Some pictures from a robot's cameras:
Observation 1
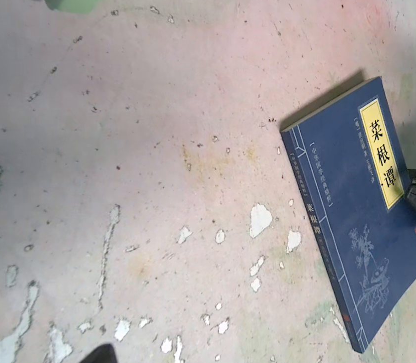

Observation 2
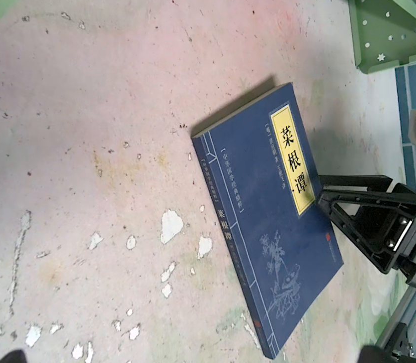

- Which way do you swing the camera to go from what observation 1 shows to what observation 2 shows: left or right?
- Right.
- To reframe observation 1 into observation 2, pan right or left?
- Right.
